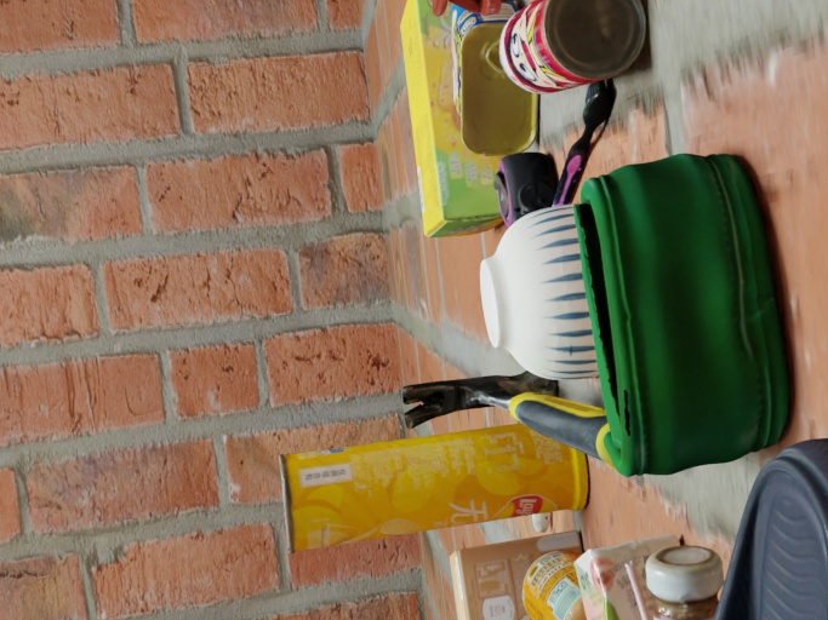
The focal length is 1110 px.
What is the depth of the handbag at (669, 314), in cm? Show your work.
Opposite edges: (669, 156), (708, 465)
Physical size parallel to the image plane ≈ 13.5 cm
Apparent size = √((708 − 669)² + (465 − 156)²) = 311 px
Distance from the camera = focal length × physical size ÷ apparent size = 1110 × 13.5 ÷ 311 = 48.2 cm
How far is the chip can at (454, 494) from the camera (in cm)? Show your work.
Opposite edges: (285, 504), (587, 463)
Physical size parallel to the image plane ≈ 21.8 cm
Apparent size = √((587 − 285)² + (504 − 463)²) = 305 px
Distance from the camera = focal length × physical size ÷ apparent size = 1110 × 21.8 ÷ 305 = 79.3 cm
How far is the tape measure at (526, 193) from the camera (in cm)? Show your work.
Opposite edges: (509, 155), (509, 226)
Physical size parallel to the image plane ≈ 5.1 cm
Apparent size = 226 − 155 = 71 px
Distance from the camera = focal length × physical size ÷ apparent size = 1110 × 5.1 ÷ 71 = 79.7 cm
